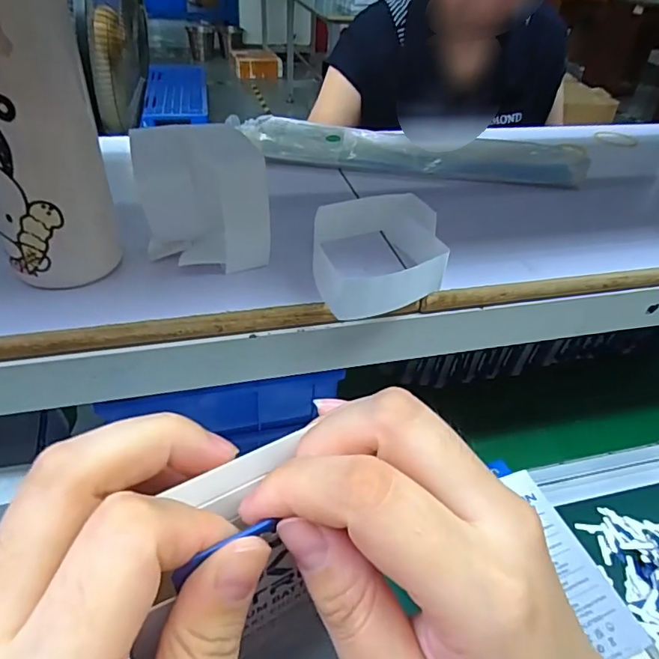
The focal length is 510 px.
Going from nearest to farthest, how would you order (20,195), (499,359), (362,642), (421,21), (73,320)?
(362,642), (20,195), (73,320), (499,359), (421,21)

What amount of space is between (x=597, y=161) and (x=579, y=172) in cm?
16.8

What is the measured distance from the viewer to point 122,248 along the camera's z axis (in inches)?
13.03

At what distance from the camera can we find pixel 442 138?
0.96 metres

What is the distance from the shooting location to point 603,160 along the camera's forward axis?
0.61 m

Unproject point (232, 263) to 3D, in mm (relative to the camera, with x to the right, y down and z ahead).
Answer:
(-61, -42, 323)

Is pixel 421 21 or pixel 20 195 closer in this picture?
pixel 20 195

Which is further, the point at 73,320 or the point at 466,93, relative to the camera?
the point at 466,93

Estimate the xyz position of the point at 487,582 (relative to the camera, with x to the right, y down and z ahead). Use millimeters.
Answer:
(36, 58, 118)

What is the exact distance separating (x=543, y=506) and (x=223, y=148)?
13.60 inches

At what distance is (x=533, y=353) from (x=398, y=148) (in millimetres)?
281

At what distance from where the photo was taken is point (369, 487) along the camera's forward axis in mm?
122

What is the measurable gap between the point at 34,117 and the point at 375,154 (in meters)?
0.31

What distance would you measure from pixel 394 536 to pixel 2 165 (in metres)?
0.26

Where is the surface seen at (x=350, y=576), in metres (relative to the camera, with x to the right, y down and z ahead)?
(0.006, 0.064, 0.133)

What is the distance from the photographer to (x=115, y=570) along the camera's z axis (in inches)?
4.20

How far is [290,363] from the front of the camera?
33.8 cm

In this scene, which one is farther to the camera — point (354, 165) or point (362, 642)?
point (354, 165)

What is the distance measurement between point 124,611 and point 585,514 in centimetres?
47.2

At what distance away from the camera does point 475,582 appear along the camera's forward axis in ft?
0.38

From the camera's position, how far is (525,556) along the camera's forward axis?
0.13 meters

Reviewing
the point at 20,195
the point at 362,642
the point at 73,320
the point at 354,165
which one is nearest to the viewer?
the point at 362,642

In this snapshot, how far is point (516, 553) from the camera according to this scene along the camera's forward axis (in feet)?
0.42
